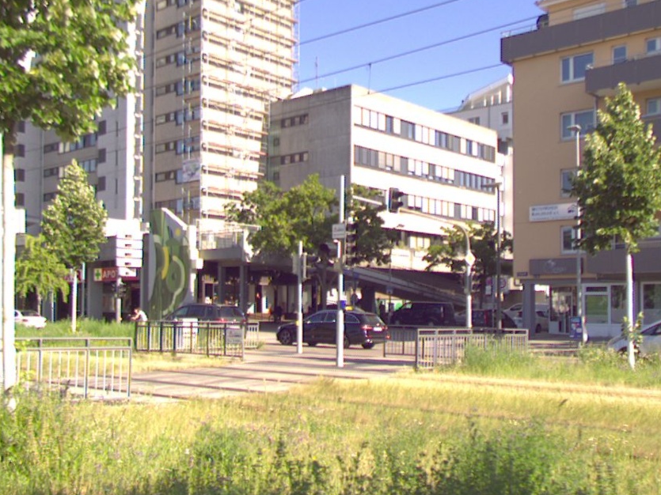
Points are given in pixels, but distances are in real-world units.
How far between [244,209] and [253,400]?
51.2 metres

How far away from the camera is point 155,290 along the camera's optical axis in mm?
55712

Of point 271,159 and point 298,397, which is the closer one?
point 298,397

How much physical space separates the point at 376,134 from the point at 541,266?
37.0m

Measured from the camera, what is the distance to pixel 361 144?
72.7m

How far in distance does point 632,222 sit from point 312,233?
33.4m

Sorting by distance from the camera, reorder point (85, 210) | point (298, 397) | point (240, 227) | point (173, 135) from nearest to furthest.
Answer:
point (298, 397) → point (85, 210) → point (240, 227) → point (173, 135)

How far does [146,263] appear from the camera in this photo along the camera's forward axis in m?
59.1

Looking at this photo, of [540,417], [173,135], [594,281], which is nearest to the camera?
[540,417]

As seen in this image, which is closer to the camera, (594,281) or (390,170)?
(594,281)

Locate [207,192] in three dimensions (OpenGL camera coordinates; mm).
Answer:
(-11389, 4885, -73239)

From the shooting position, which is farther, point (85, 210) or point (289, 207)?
point (289, 207)

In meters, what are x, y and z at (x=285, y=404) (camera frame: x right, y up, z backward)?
(-0.62, -2.07, -10.58)

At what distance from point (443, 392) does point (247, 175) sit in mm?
65988

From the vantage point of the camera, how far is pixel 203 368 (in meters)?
19.0

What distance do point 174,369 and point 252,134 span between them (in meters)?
61.0

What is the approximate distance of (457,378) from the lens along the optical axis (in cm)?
1501

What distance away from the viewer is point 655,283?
3626cm

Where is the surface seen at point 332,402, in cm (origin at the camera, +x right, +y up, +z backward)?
(1, -227, -1185)

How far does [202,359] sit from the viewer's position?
20152 millimetres

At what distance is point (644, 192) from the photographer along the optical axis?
16.5 metres

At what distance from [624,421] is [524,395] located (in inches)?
78.7

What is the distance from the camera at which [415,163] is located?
79305 mm
